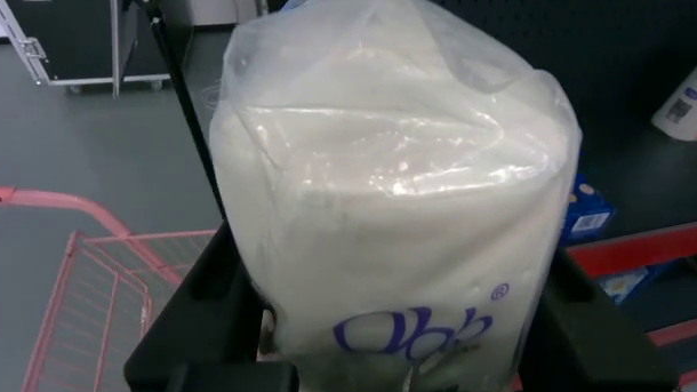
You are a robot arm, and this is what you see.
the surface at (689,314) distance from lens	32 inches
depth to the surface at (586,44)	23 inches
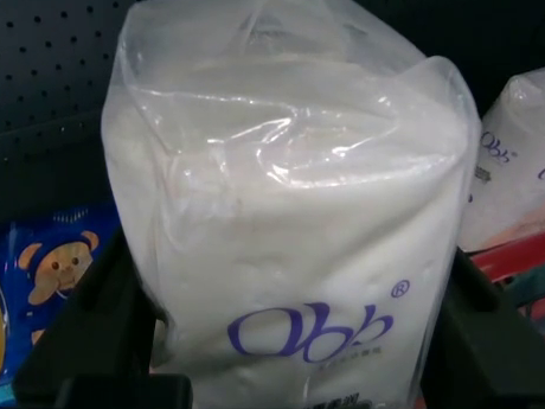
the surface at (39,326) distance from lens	10 inches
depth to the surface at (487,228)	15 inches
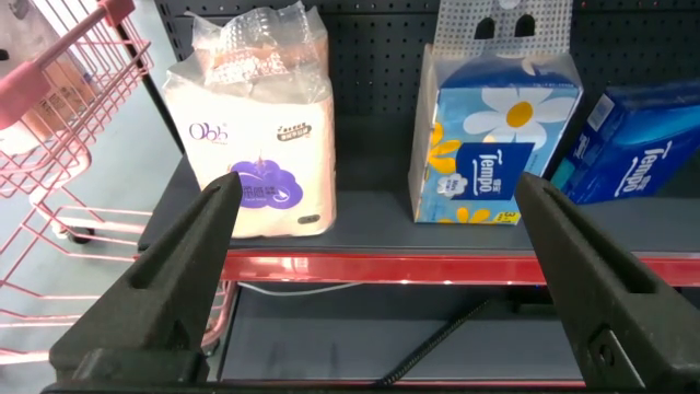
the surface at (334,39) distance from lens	20 inches
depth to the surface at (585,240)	4 inches
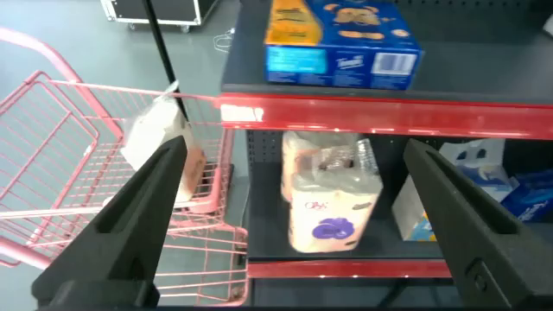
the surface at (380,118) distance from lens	12 inches
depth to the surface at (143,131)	20 inches
